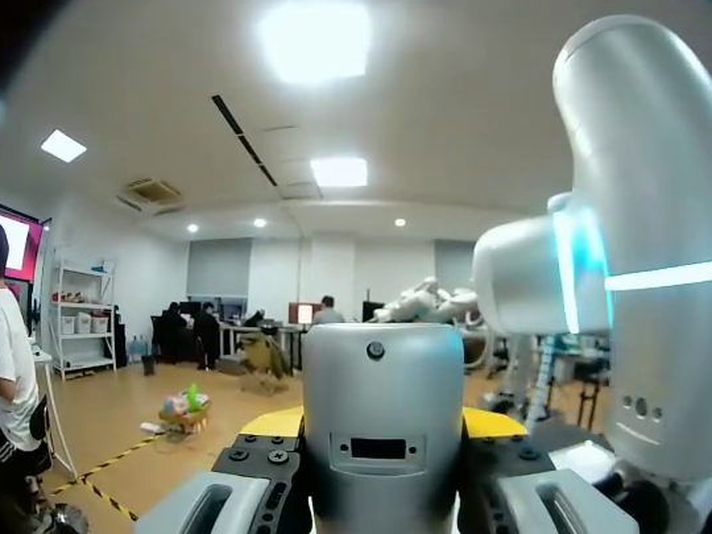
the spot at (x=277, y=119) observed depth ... 213 centimeters.
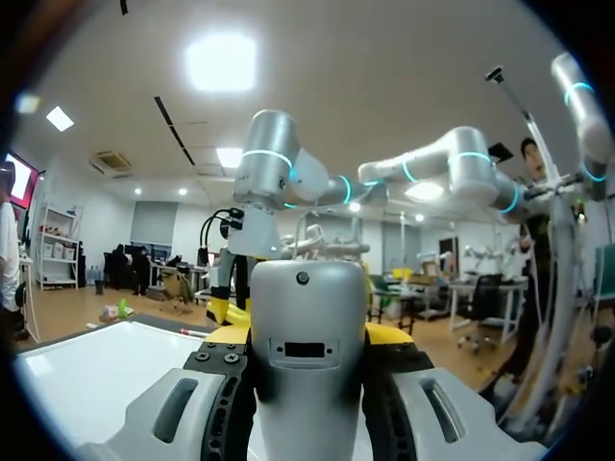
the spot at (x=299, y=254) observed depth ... 146 centimeters.
